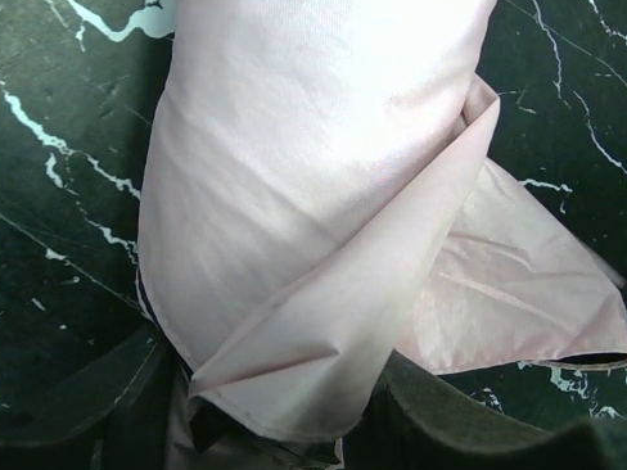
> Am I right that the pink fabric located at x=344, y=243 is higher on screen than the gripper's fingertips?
Yes.
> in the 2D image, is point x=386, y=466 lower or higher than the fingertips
In the 2D image, point x=386, y=466 appears lower than the fingertips.
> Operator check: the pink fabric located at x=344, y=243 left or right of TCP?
Right, no doubt.
